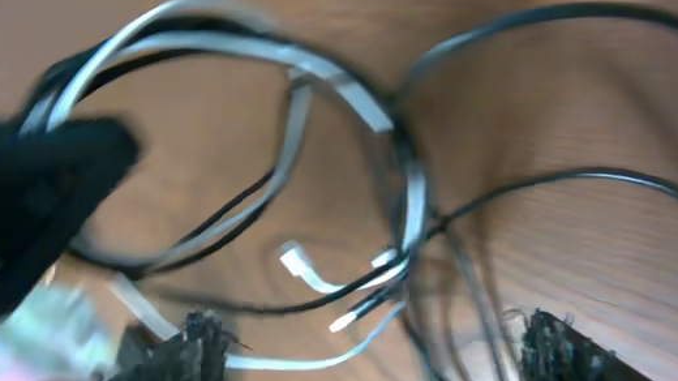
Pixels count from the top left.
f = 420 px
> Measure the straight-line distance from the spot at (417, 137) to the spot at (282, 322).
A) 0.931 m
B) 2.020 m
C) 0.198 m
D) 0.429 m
C
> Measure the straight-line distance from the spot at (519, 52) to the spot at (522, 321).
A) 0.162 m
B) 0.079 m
A
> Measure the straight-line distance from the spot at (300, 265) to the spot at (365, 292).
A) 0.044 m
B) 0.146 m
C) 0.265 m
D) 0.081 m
D
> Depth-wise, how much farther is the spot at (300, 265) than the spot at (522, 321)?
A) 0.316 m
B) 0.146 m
B
